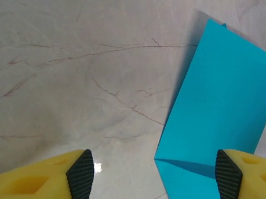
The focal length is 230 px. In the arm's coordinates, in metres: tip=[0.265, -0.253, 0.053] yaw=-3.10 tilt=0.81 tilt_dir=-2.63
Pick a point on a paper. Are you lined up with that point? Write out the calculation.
Paper: at (225, 103)
Spot straight below the gripper: (107, 137)
Offset right in the picture ≈ 0.099 m
Offset up in the picture ≈ 0.002 m
Picture right, in the arm's axes = (cos(yaw), sin(yaw)) = (cos(-3.10), sin(-3.10)) = (-0.999, -0.042)
Picture up, in the arm's axes = (-sin(yaw), cos(yaw)) = (0.042, -0.999)
Move = offset right × picture right + offset up × picture up = 0.099 × (-0.999, -0.042) + 0.002 × (0.042, -0.999) = (-0.099, -0.006) m
Target = tip + move = (0.265, -0.253) + (-0.099, -0.006) = (0.166, -0.259) m
Length of the move = √((-0.099)² + (-0.006)²) = 0.099 m
Lined up (within 0.02 m)? 0.099 ≥ 0.02, so no
